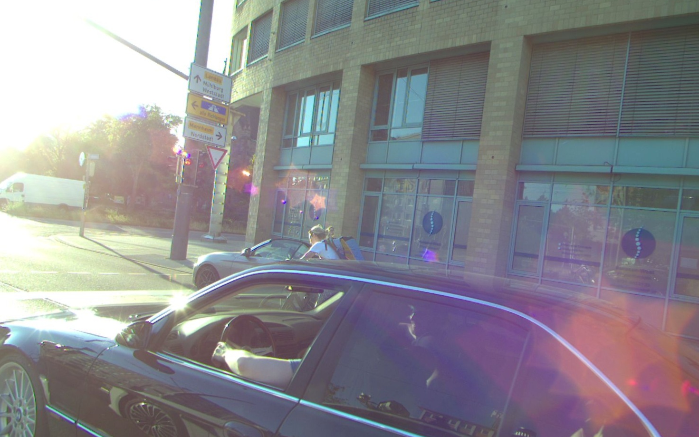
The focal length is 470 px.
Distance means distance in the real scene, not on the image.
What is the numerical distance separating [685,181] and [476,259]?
4.95 meters

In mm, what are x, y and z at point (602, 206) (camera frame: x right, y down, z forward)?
(6170, -274, 11452)

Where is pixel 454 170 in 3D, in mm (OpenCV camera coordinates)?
(3044, -1336, 13683)

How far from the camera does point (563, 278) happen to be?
11874mm

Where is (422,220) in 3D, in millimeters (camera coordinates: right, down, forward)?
(2266, 73, 14653)

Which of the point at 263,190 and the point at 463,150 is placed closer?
the point at 463,150

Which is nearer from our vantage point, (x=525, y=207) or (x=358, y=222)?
(x=525, y=207)

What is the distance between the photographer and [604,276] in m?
11.3

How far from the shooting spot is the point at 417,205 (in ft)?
48.6

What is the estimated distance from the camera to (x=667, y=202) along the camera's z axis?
1317 centimetres

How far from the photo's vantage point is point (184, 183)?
56.2m

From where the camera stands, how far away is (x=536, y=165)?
12214 mm

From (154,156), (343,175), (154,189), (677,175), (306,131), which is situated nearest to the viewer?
(677,175)

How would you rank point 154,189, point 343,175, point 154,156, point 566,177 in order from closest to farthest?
1. point 566,177
2. point 343,175
3. point 154,156
4. point 154,189

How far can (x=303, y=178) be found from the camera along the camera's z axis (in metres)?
18.9

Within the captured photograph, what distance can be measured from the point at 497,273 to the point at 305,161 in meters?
9.46

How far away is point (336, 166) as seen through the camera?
16.3 meters

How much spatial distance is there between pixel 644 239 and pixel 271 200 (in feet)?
45.6

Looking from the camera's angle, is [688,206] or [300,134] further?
[300,134]

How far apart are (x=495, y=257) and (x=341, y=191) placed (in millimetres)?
5899

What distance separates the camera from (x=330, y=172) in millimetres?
17680

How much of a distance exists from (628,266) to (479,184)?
4.01 m

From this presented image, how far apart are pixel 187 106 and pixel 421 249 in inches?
331
